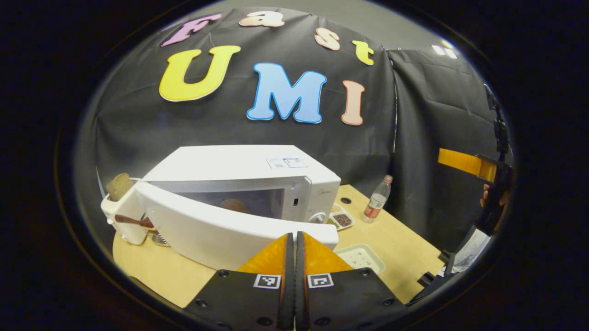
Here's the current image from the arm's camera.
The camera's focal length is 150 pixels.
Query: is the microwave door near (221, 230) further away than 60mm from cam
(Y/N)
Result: Y.
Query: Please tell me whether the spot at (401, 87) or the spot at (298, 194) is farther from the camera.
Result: The spot at (401, 87).
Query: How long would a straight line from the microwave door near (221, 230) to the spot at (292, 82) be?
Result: 682mm.
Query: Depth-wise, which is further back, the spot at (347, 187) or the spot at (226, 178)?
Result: The spot at (347, 187).
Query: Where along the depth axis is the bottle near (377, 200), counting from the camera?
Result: 471mm.
